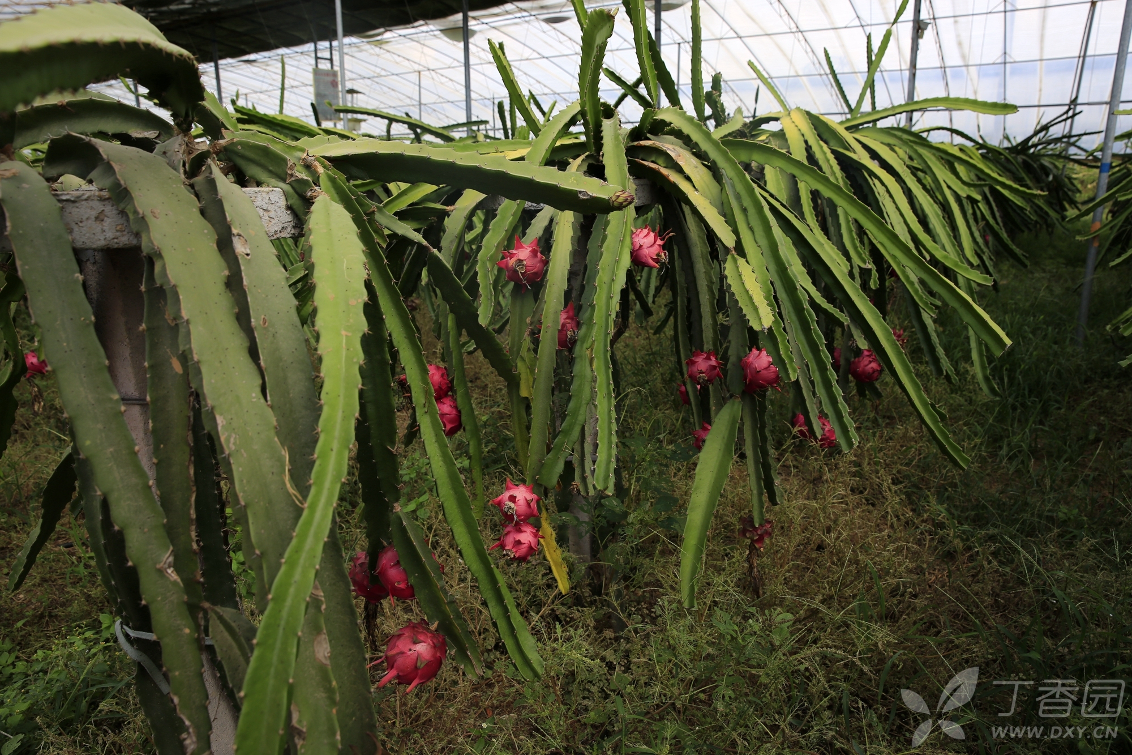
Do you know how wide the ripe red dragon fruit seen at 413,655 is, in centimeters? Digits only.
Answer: 8.7
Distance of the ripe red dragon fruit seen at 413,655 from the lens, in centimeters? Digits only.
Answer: 116.8
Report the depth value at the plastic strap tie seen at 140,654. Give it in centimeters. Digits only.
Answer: 106.2
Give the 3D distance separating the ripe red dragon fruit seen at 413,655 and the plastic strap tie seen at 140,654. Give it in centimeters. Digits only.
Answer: 36.4
